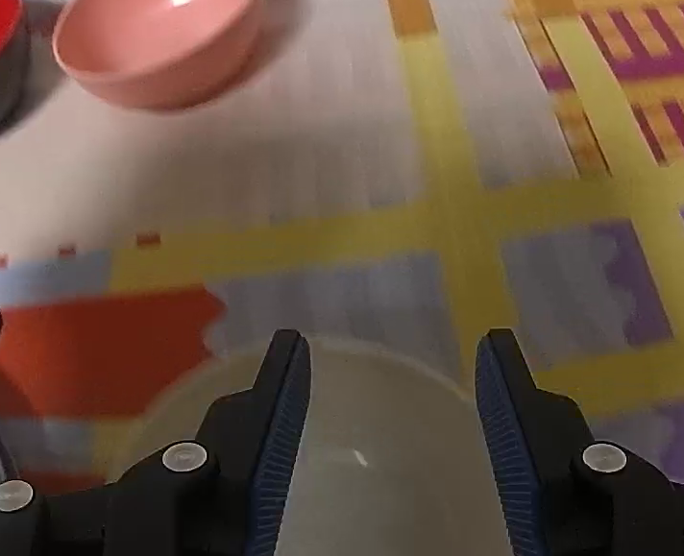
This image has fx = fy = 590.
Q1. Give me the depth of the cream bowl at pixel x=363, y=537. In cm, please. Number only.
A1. 20.1

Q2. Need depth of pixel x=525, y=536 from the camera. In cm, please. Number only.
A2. 7.7

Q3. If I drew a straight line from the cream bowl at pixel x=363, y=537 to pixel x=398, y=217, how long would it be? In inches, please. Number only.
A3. 5.4

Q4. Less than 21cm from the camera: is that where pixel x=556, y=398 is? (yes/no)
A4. Yes

